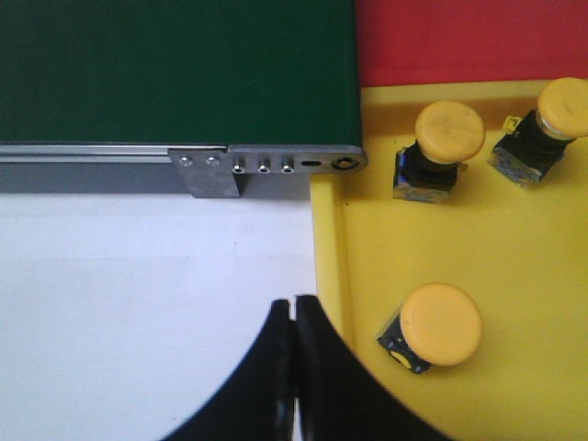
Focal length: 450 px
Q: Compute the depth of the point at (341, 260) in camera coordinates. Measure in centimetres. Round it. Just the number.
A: 28
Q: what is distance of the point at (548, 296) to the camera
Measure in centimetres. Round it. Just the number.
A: 29
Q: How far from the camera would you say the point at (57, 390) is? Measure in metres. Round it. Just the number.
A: 0.28
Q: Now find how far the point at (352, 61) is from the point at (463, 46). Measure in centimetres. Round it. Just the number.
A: 14
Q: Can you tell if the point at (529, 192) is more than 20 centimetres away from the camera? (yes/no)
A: Yes
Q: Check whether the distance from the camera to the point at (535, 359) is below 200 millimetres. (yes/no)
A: No
